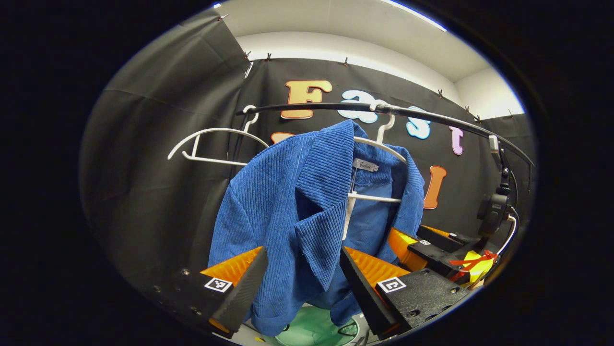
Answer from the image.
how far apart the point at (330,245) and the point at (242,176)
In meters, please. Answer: approx. 0.156 m
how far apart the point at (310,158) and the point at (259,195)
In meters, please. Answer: approx. 0.082 m
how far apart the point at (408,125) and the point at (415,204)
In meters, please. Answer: approx. 0.669 m
